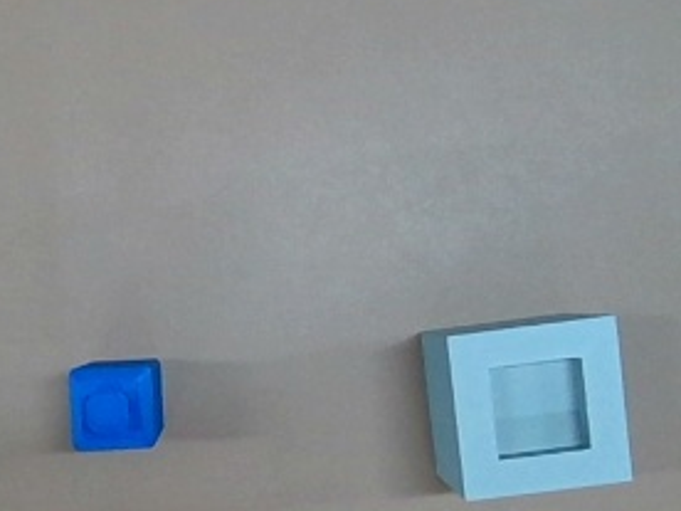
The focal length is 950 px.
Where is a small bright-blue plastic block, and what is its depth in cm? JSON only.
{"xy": [117, 393], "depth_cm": 52.1}
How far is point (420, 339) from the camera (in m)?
0.583
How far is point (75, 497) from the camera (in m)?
0.599
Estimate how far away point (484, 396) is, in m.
0.507
